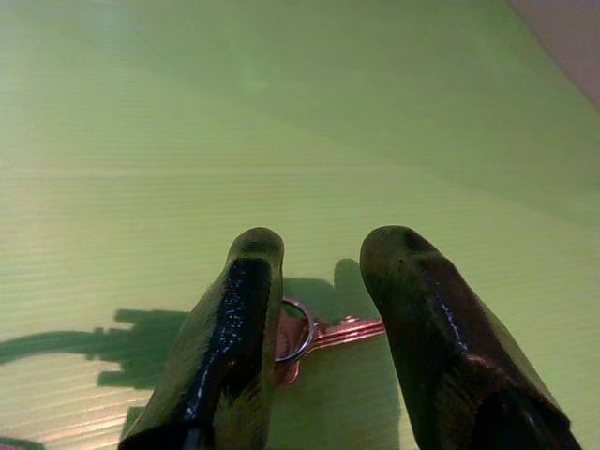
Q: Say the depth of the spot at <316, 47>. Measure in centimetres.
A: 21.0 centimetres or so.
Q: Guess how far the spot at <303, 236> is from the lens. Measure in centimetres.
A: About 13.9 centimetres from the camera.
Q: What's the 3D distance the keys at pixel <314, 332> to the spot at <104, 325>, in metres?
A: Looks like 0.060 metres.
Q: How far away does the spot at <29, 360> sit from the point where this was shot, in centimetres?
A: The spot at <29, 360> sits about 9.9 centimetres away.
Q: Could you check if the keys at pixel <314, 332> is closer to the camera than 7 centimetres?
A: No
